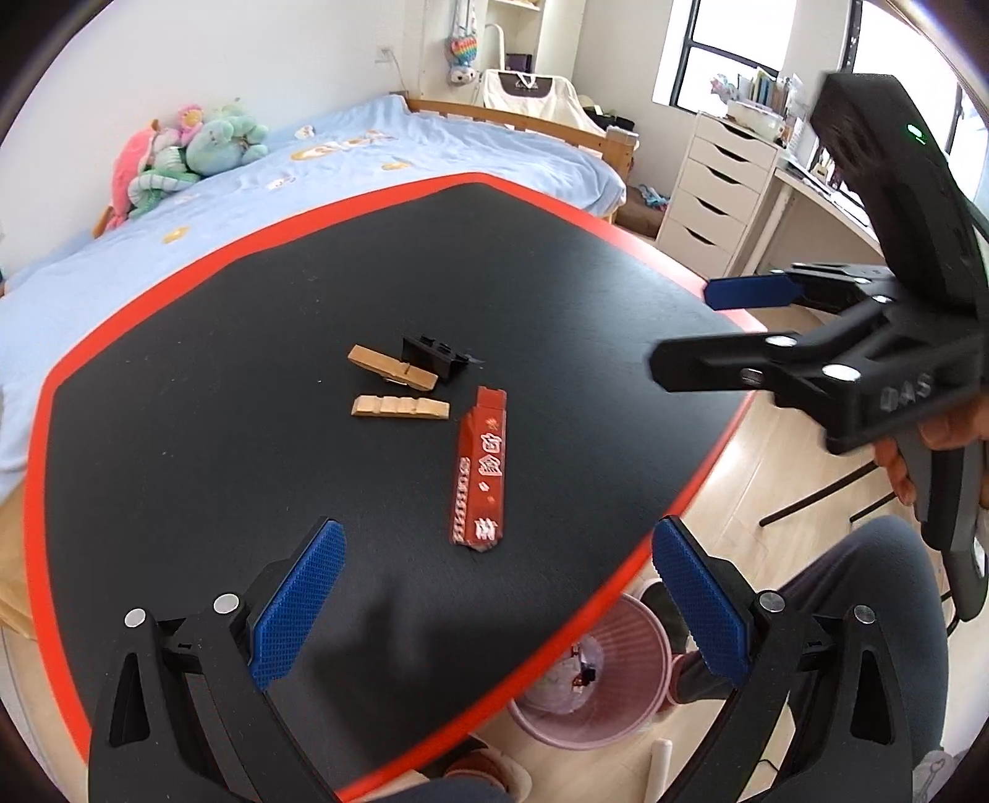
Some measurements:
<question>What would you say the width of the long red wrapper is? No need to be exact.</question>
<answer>Approximately 3 cm.</answer>
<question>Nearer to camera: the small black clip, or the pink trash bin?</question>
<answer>The small black clip.</answer>
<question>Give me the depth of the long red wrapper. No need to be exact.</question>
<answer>Approximately 19 cm.</answer>
